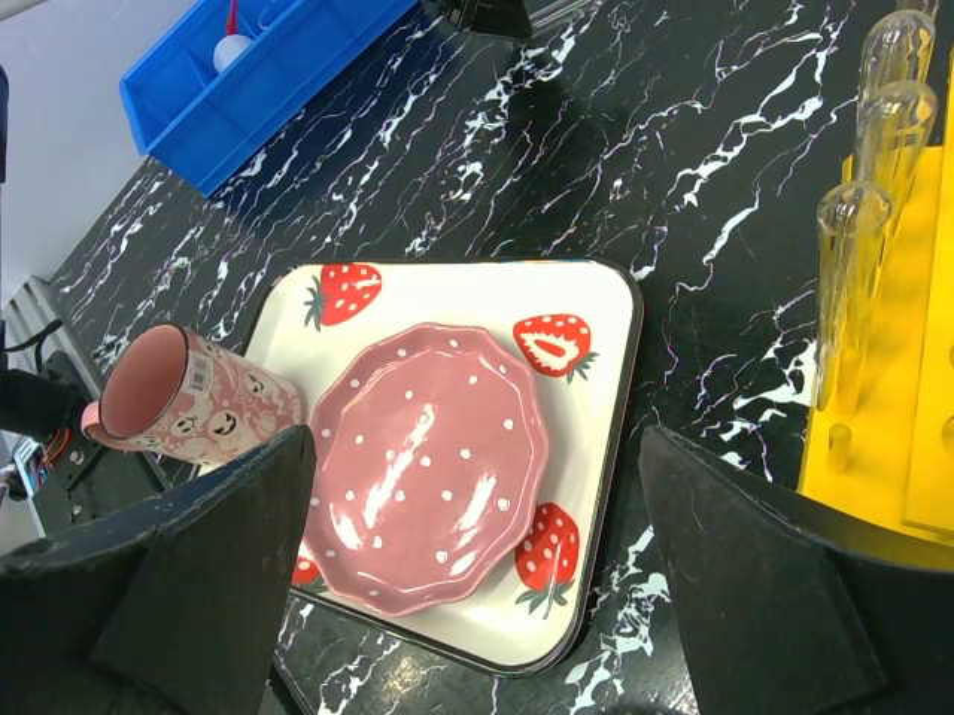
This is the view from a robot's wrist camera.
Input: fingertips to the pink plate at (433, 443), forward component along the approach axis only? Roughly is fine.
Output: About 14cm
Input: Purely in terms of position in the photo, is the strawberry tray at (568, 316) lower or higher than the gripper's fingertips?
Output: Higher
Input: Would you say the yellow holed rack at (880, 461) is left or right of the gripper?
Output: Right
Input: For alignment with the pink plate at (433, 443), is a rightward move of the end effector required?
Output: No
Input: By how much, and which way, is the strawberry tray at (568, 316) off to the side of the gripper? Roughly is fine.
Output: Right: 6cm
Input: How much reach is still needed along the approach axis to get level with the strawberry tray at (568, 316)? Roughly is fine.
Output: About 20cm
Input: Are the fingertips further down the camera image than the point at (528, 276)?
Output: Yes
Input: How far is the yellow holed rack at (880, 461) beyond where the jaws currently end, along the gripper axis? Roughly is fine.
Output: About 6cm
